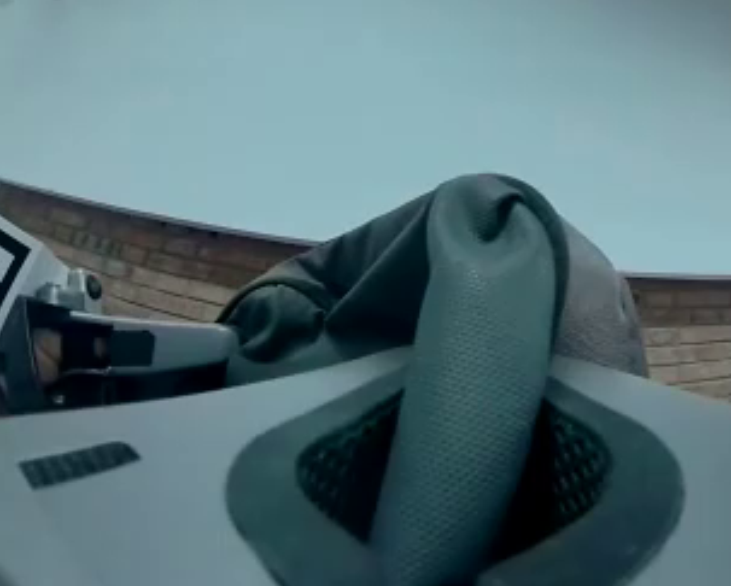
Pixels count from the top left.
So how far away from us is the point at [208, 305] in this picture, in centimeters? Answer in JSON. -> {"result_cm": 107}
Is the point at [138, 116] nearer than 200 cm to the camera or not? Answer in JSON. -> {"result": true}
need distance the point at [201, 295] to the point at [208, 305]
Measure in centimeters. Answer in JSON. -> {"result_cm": 4}
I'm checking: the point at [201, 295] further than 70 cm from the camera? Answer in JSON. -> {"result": true}
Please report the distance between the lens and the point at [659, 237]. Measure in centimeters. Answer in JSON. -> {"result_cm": 77}
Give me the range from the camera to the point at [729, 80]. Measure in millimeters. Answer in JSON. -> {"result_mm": 728}
